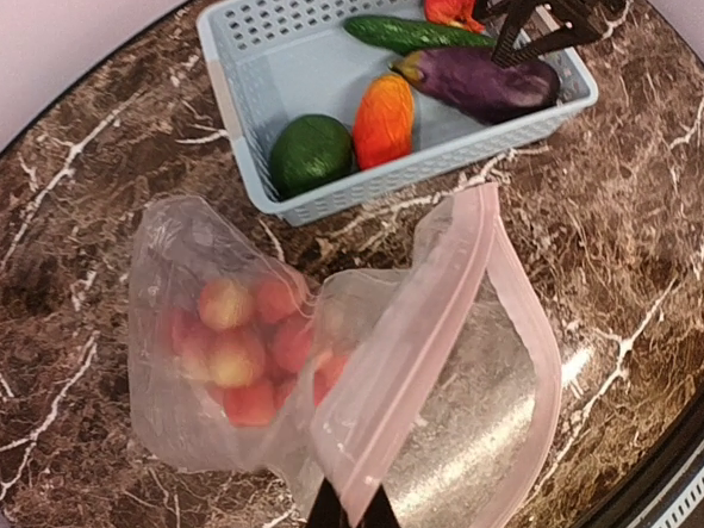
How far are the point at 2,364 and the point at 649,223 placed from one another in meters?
0.71

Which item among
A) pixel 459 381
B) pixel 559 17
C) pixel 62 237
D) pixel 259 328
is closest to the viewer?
pixel 559 17

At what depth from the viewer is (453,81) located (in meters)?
0.31

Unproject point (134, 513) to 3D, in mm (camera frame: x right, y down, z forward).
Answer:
(-210, 242, 306)

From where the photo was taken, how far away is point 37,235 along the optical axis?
351 millimetres

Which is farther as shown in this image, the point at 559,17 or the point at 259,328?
the point at 259,328

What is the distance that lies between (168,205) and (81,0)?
27.1cm

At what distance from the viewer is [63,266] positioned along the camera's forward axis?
0.34 m

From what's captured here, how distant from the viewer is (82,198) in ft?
1.17

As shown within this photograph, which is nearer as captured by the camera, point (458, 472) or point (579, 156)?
point (458, 472)

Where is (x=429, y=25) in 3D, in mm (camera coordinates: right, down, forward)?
(74, -223, 335)

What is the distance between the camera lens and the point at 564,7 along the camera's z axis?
0.628 ft

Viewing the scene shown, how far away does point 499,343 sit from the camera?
0.33 meters

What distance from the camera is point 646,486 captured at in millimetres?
302

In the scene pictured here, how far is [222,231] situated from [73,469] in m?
0.29

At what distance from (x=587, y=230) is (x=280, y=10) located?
358 millimetres

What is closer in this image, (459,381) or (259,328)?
(259,328)

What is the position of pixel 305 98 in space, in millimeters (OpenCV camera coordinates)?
(-44, -157, 365)

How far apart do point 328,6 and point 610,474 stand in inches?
20.97

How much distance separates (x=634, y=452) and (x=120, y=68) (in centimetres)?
68.8

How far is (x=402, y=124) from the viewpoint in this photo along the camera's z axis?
313 millimetres

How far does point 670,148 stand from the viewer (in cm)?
36.2

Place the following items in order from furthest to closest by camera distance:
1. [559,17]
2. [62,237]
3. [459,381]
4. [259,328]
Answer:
[62,237] → [459,381] → [259,328] → [559,17]
